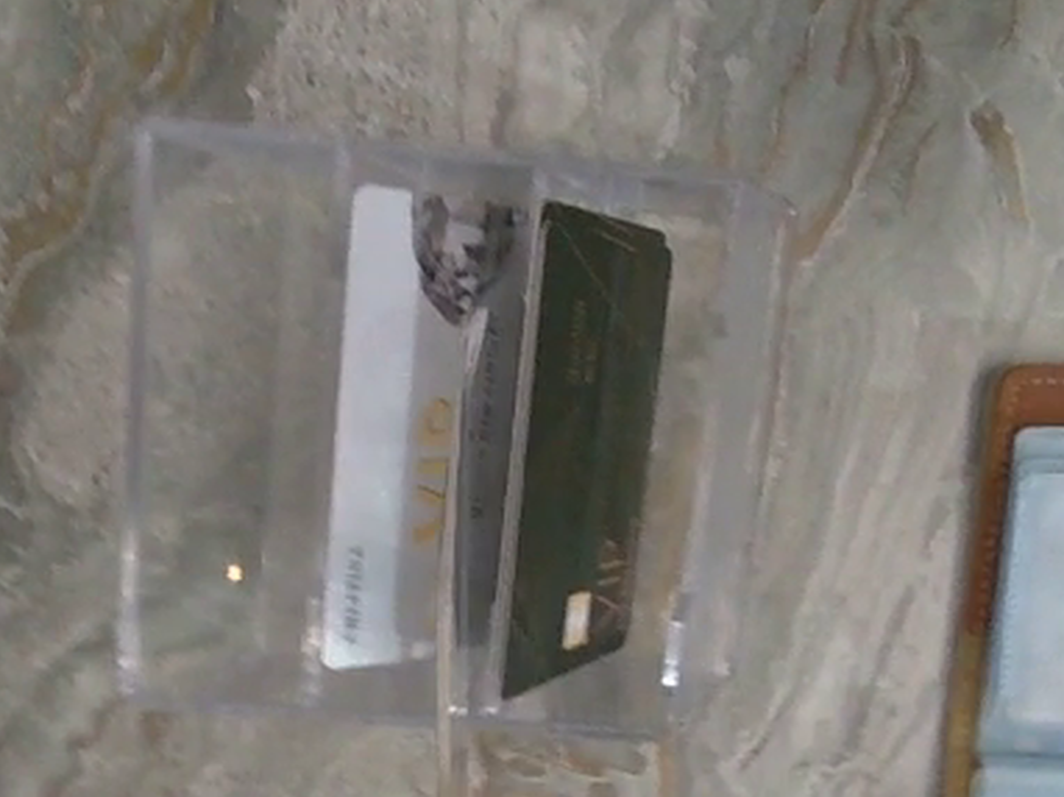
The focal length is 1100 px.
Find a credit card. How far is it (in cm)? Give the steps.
Pixel: (600, 266)
Edge pixels: (571, 669), (607, 217)
Size in pixels = sqrt((607 - 571)^2 + (669 - 217)^2) = 453 px
Physical size: about 8.9 cm
Distance from the camera = focal length * physical size / size in pixels = 1100 * 8.9 / 453 = 21.6 cm
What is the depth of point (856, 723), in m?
0.244
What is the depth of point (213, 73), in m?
0.239
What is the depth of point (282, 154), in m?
0.239
